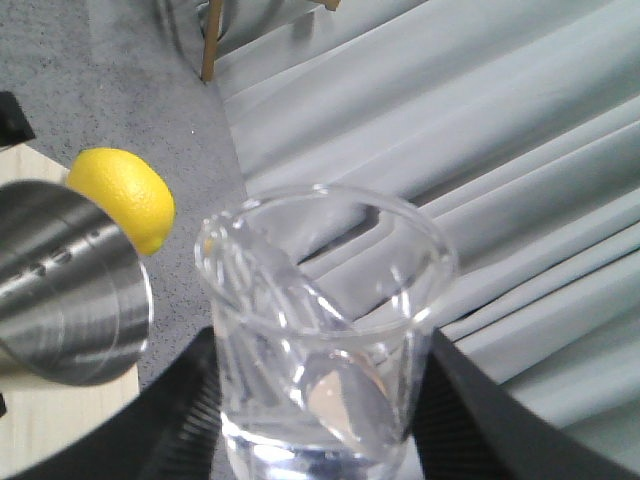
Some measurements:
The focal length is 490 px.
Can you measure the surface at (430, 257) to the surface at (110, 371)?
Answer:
roughly 9.8 centimeters
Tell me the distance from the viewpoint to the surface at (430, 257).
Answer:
roughly 15.8 centimeters
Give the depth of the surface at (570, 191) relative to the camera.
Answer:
roughly 61.3 centimeters
